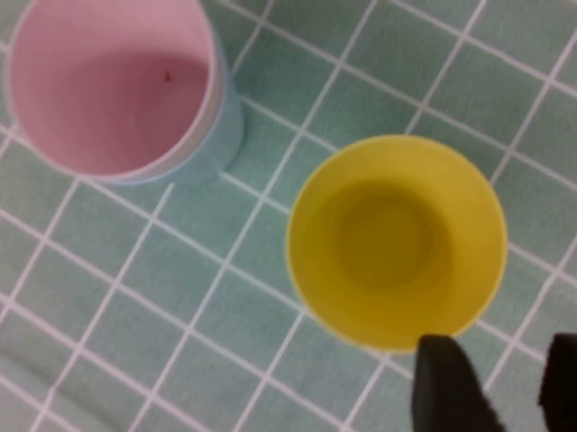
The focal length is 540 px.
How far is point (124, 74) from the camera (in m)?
0.264
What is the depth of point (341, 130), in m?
0.298
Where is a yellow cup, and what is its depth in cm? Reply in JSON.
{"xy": [398, 231], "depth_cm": 28.9}
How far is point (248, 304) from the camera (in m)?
0.301
